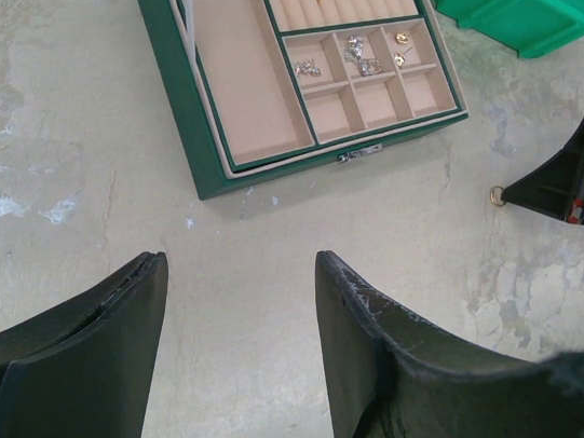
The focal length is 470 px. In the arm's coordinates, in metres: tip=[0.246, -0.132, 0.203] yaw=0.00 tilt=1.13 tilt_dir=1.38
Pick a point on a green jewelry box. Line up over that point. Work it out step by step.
Green jewelry box: at (318, 82)
Going straight down, the gripper lands at: (148, 286)
Error right in the image ≈ 0.113 m
Error up in the image ≈ 0.153 m
Image right, in the arm's axes = (cos(yaw), sin(yaw)) = (cos(0.00), sin(0.00)) = (1.000, 0.000)
Image up, in the arm's axes = (-sin(yaw), cos(yaw)) = (0.000, 1.000)
Move = error right × image right + error up × image up = 0.113 × (1.000, 0.000) + 0.153 × (0.000, 1.000) = (0.113, 0.153) m
Target = tip + move = (0.246, -0.132) + (0.113, 0.153) = (0.359, 0.021) m
Distance to move = √(0.113² + 0.153²) = 0.190 m
Lined up before moving (within 0.02 m)? 0.190 ≥ 0.02, so no
